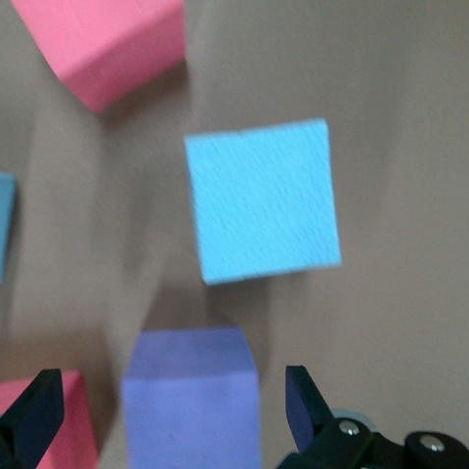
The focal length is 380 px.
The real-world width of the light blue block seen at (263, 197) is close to 58mm.
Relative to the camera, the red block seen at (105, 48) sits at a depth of 152mm.
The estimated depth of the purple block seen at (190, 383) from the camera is 158mm.
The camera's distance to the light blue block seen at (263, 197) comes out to 155mm.
